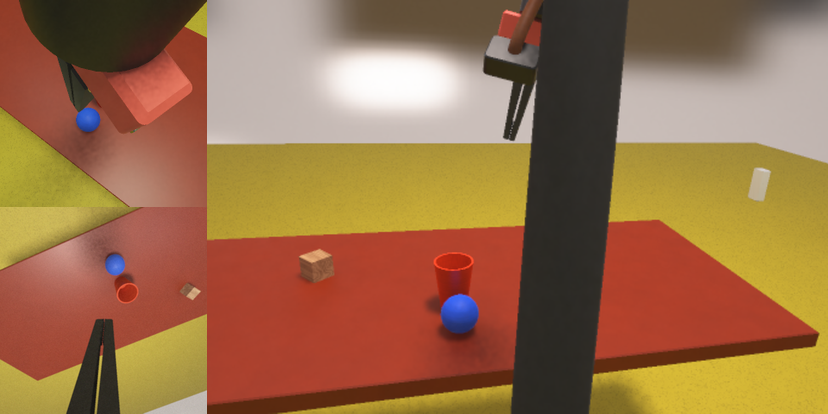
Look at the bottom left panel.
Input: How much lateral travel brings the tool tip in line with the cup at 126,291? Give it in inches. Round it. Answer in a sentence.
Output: For the fingers to line up with the cup at 126,291, the hand should shift 2 inches to the right.
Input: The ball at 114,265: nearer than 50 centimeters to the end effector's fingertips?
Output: Yes
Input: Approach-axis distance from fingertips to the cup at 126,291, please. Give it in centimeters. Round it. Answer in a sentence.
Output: Depth-wise, along the approach, the cup at 126,291 lies in front of the fingers by 29 centimeters.
